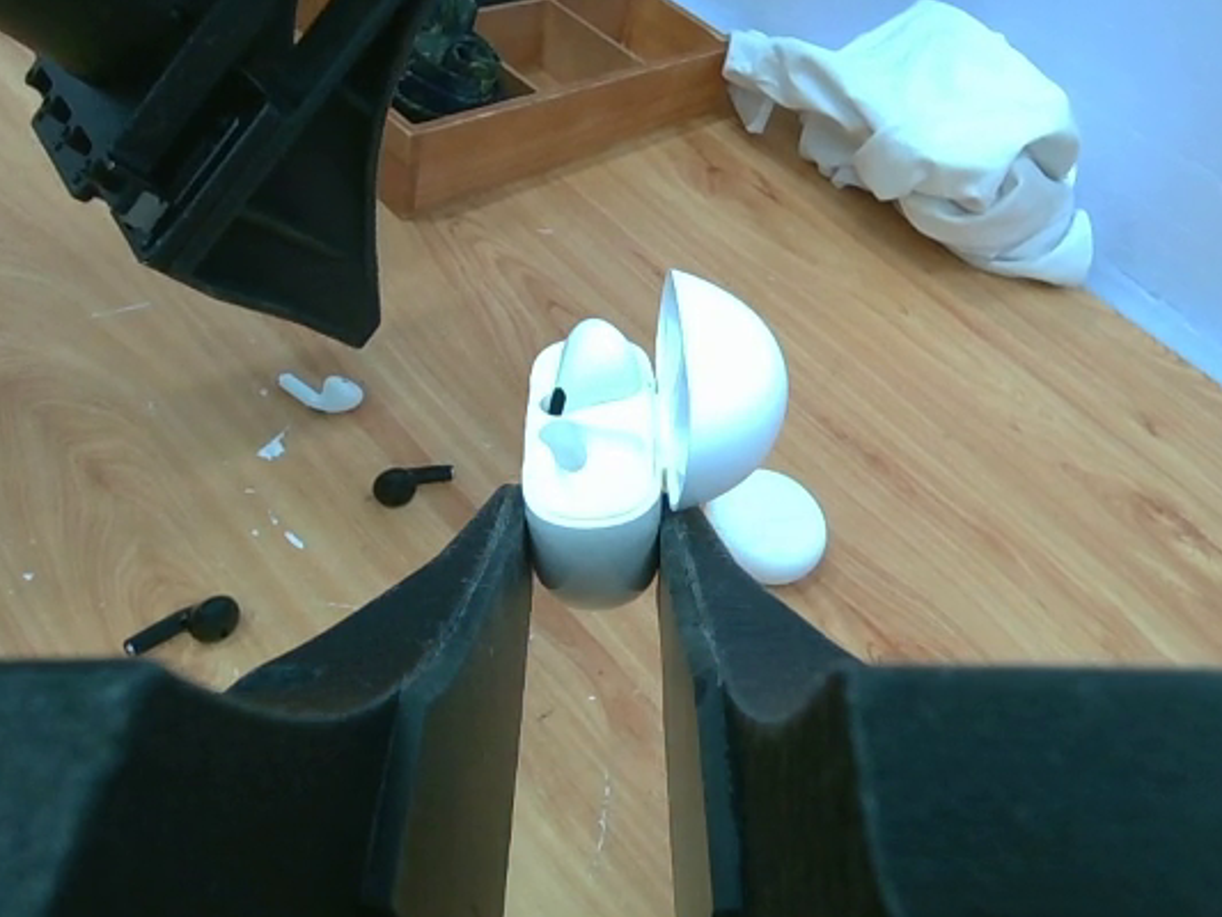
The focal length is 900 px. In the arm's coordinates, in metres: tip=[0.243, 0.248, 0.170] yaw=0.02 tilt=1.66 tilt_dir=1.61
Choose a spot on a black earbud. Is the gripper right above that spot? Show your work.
Black earbud: at (212, 620)
Where the gripper would land: (596, 512)
Offset right in the picture ≈ -0.086 m
Offset up in the picture ≈ 0.054 m (measured in the arm's xy plane; from this camera angle, the point appears below the landing spot)
Picture right, in the arm's axes = (cos(yaw), sin(yaw)) = (cos(0.02), sin(0.02)) = (1.000, 0.020)
Picture up, in the arm's axes = (-sin(yaw), cos(yaw)) = (-0.020, 1.000)
Move = offset right * picture right + offset up * picture up = -0.086 * (1.000, 0.020) + 0.054 * (-0.020, 1.000) = (-0.087, 0.052) m
Target = tip + move = (0.243, 0.248) + (-0.087, 0.052) = (0.156, 0.300) m
Distance to move = sqrt((-0.087)^2 + 0.052^2) = 0.101 m
Lined up (within 0.02 m)? 0.101 >= 0.02, so no
